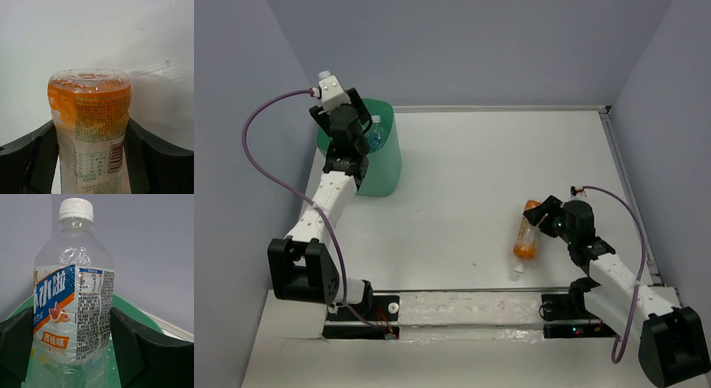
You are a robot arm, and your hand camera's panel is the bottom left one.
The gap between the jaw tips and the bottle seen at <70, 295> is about 3.5 centimetres.
